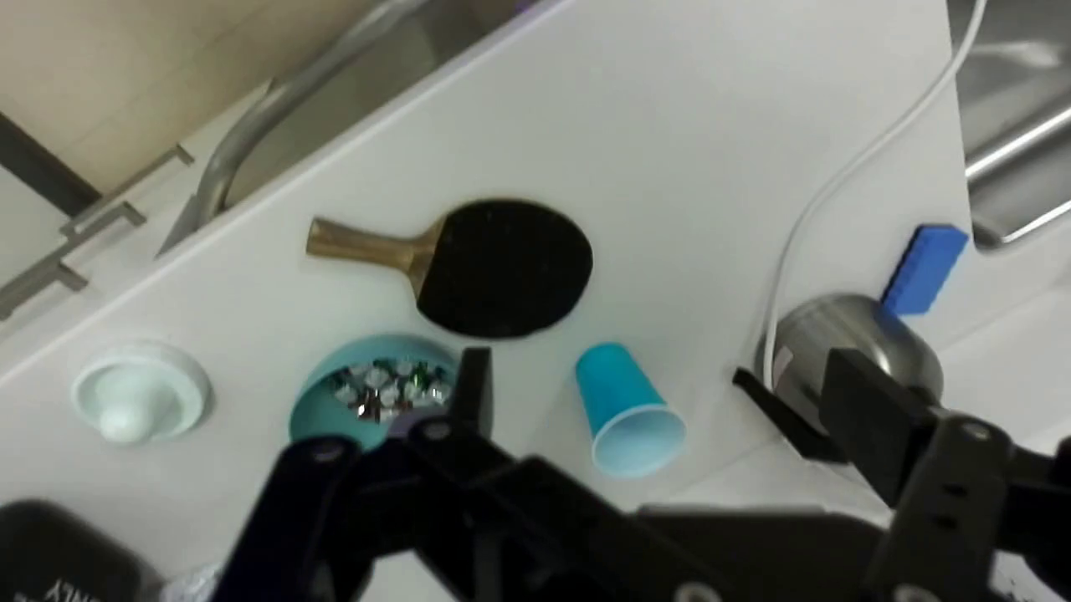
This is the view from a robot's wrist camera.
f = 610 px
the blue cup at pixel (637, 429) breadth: 7 cm
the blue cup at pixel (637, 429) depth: 56 cm
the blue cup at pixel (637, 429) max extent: 13 cm
